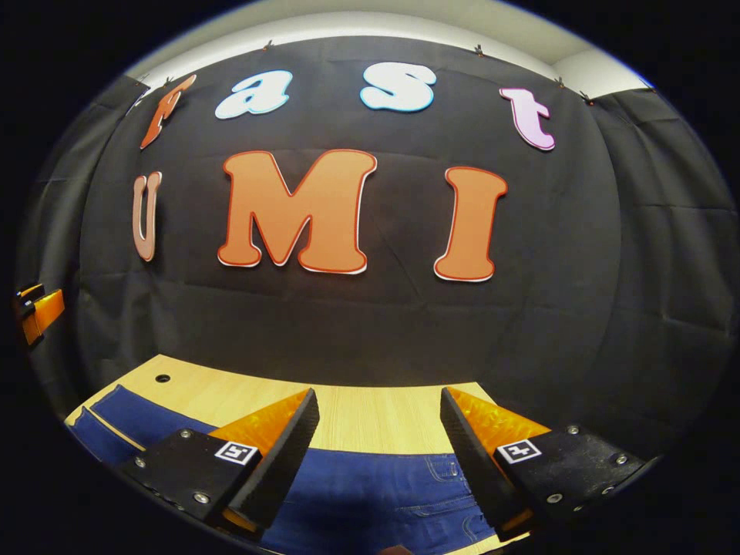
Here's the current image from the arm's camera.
[INFO] the pale wooden tabletop at <374, 408> depth estimate: 54.8 cm
[INFO] farther from viewpoint pixel <341, 290> vs pixel <335, 371>: pixel <335, 371>
[INFO] depth reading for pixel <225, 396>: 51.7 cm
[INFO] pixel <304, 215> camera depth: 49.9 cm
[INFO] sensor-to-pixel <338, 127> distance: 46.9 cm
[INFO] distance camera to pixel <415, 130>: 47.8 cm
[INFO] est. distance pixel <306, 259> to the pale wooden tabletop at <374, 408>: 44.9 cm
[INFO] pixel <306, 259> distance to camera: 52.4 cm
